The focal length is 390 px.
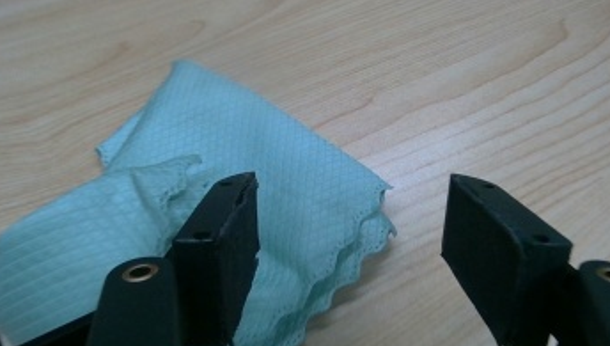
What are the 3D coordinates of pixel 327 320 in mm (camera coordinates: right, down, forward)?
(7, 48, 123)

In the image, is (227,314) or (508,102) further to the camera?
(508,102)

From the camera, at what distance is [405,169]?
163 millimetres

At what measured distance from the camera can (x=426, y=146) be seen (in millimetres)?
170

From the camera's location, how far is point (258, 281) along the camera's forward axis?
0.120 meters

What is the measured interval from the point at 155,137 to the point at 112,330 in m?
0.112

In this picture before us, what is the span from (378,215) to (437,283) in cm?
3.2

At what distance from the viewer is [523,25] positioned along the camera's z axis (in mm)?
217

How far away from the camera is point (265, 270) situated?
0.123 meters

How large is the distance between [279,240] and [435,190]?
0.070 metres

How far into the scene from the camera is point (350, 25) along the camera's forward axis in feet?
0.705

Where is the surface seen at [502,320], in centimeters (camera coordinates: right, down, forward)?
(3.8, 2.9, 7.3)

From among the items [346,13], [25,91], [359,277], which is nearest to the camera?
[359,277]

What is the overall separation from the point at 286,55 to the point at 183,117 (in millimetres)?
68

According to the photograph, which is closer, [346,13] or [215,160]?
[215,160]

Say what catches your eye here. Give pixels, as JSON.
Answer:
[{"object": "cloth", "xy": [195, 188]}]

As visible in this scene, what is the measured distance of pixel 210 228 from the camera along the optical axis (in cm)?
7.3

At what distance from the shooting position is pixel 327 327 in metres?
0.126
